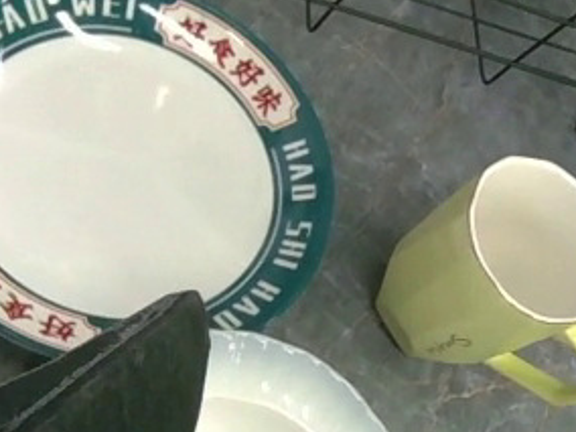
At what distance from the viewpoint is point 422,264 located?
40.8 cm

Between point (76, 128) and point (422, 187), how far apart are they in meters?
0.194

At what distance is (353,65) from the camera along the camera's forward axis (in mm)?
529

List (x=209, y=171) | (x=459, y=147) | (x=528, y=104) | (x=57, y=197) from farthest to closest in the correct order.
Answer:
(x=528, y=104)
(x=459, y=147)
(x=209, y=171)
(x=57, y=197)

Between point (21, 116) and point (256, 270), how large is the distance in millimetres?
128

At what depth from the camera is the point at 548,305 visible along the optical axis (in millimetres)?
400

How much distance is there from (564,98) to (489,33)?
0.232ft

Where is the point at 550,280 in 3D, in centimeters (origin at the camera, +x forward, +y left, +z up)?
(41.2, -12.7, -3.2)

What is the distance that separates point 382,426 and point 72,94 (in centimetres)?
22.2

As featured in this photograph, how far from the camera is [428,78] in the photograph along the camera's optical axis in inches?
21.64

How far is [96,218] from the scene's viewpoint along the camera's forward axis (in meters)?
0.427

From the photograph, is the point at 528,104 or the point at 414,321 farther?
the point at 528,104

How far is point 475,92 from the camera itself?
1.839 ft

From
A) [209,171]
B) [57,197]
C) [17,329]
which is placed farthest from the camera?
[209,171]

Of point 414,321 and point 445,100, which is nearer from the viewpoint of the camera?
point 414,321

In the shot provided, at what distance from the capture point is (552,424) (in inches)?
19.12

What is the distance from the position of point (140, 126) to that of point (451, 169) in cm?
18.6

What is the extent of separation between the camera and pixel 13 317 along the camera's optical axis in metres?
0.382

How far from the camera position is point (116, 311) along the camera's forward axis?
41.2cm

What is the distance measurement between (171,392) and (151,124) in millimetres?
333

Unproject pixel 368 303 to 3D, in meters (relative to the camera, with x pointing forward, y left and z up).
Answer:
(0.471, -0.044, -0.046)

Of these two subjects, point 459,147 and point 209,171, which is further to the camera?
point 459,147

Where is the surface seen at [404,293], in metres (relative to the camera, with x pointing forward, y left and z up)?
(0.429, -0.058, -0.038)
